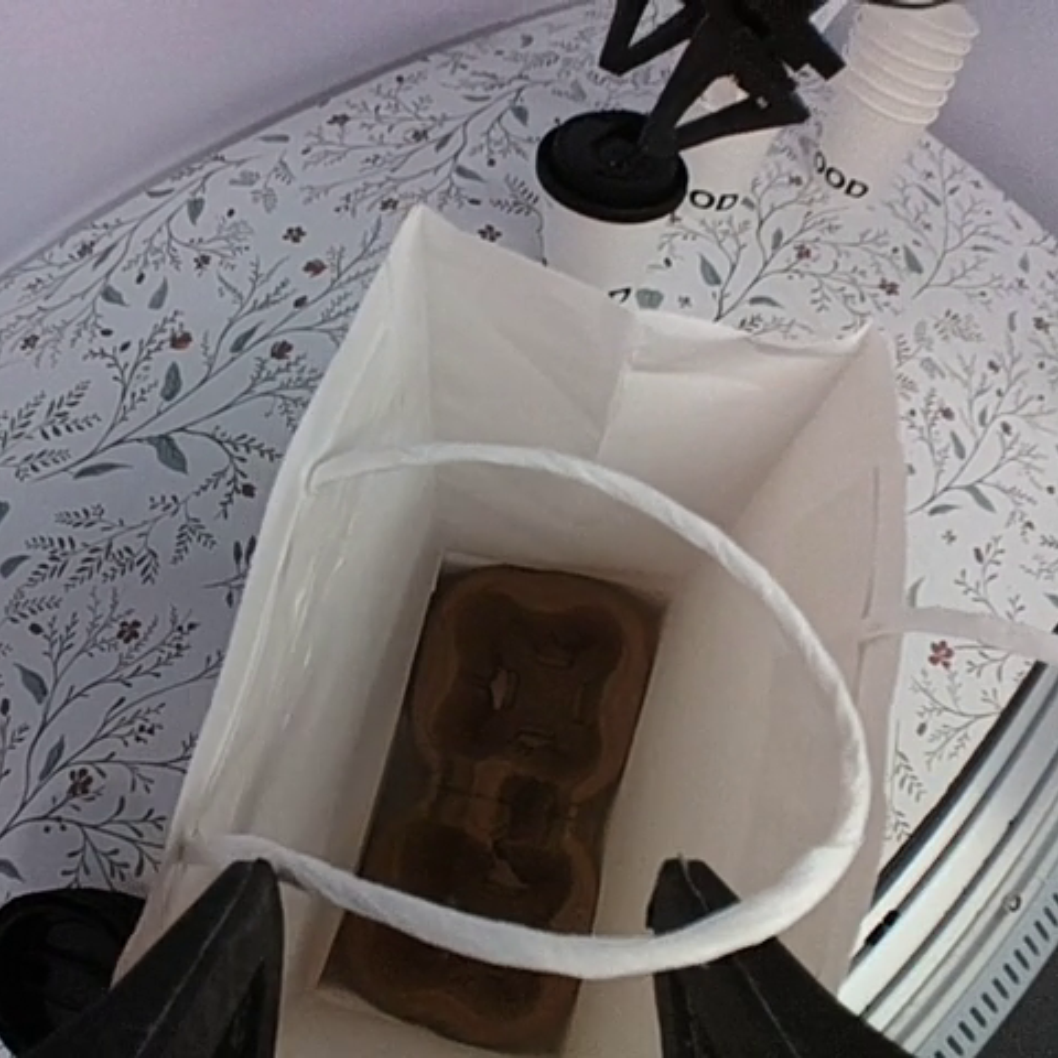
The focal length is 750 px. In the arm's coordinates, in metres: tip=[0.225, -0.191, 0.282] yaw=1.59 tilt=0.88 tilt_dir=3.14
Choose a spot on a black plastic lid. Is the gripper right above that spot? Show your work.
Black plastic lid: pixel (591, 166)
Where the gripper would land: (457, 859)
Gap right in the picture ≈ 0.072 m
Gap up in the picture ≈ 0.341 m
Picture right, in the arm's axes = (cos(yaw), sin(yaw)) = (cos(1.59), sin(1.59)) = (-0.019, 1.000)
Picture up, in the arm's axes = (-sin(yaw), cos(yaw)) = (-1.000, -0.019)
Move = gap right × picture right + gap up × picture up = 0.072 × (-0.019, 1.000) + 0.341 × (-1.000, -0.019) = (-0.342, 0.066) m
Target = tip + move = (0.225, -0.191) + (-0.342, 0.066) = (-0.117, -0.125) m
Distance to move = √((-0.342)² + 0.066²) = 0.348 m
Lined up (within 0.02 m)? 0.348 ≥ 0.02, so no
